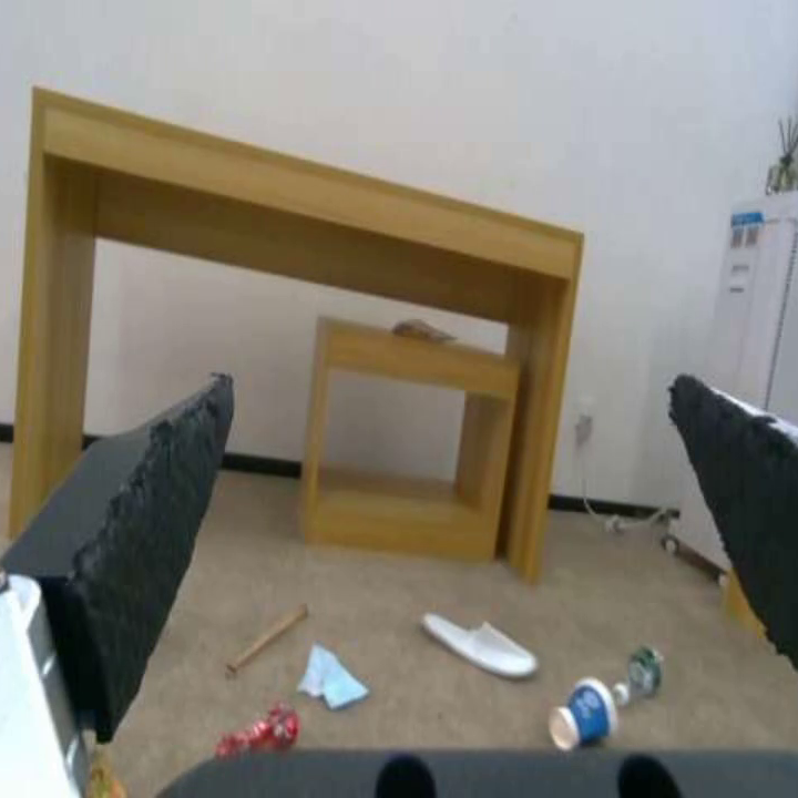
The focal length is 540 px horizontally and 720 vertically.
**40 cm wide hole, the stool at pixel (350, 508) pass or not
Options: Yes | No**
No

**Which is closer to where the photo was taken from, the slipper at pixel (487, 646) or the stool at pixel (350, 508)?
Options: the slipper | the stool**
the slipper

